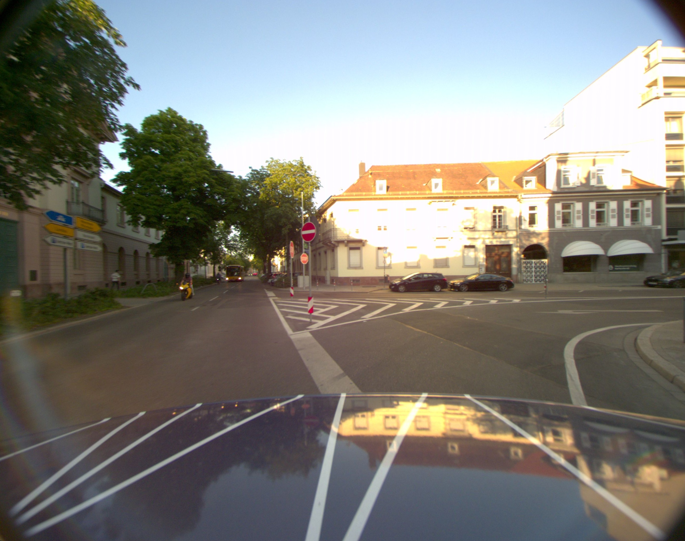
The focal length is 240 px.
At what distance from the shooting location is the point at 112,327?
25.8ft

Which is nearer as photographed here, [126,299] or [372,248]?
[126,299]

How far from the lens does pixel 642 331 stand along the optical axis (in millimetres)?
6771

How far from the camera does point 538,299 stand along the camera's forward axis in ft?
43.4

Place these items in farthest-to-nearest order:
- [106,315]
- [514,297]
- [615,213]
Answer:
[615,213] → [514,297] → [106,315]

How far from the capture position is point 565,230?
22.1 m

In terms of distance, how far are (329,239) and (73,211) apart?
19.7 m

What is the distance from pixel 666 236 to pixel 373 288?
90.2 feet

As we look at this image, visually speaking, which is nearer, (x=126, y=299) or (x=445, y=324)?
(x=445, y=324)

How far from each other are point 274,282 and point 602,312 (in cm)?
2443

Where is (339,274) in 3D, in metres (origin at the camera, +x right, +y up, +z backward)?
(-0.37, -0.08, -22.97)

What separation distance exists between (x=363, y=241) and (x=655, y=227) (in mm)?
26385

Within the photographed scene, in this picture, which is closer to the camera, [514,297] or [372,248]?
[514,297]

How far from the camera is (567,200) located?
22002 millimetres

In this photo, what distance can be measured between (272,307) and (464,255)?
18681mm

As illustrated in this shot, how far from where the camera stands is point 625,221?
2182cm

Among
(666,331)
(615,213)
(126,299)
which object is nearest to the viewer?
(666,331)

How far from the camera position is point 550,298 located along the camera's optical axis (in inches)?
543

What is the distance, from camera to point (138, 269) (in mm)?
27589

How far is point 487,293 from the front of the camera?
58.3 ft

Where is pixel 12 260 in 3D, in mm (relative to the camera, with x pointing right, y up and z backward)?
(-18556, 734, -13451)

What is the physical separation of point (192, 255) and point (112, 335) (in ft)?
60.2

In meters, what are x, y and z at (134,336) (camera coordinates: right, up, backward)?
(-5.72, -1.75, -6.59)
